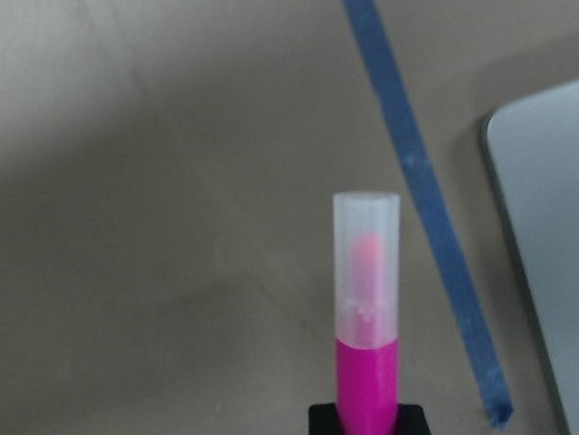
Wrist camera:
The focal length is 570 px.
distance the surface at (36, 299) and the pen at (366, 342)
11.7 cm
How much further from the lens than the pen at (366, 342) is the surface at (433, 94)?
5.0 cm
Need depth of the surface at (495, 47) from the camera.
18.8 cm
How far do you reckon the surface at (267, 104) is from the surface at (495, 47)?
7.8 cm
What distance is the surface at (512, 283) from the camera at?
19.8 cm
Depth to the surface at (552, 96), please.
18.5 cm
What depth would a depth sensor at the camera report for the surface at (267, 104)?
18.9 cm
